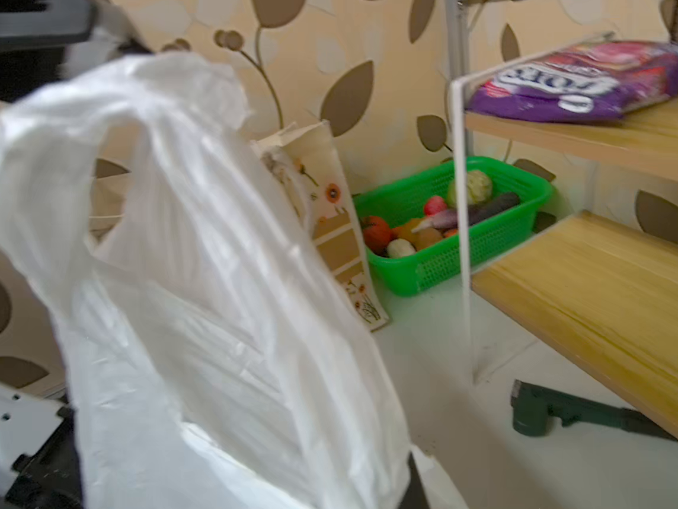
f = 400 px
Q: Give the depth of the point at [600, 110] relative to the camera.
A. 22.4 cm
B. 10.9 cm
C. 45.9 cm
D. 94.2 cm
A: A
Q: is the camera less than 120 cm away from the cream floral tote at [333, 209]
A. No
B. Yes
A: B
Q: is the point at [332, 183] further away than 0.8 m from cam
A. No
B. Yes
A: A
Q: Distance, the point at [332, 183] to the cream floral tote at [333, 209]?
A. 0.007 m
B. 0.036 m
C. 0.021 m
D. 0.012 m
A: B
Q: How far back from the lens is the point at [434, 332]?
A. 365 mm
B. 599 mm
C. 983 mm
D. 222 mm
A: B
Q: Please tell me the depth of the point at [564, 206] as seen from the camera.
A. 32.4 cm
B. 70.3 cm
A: B
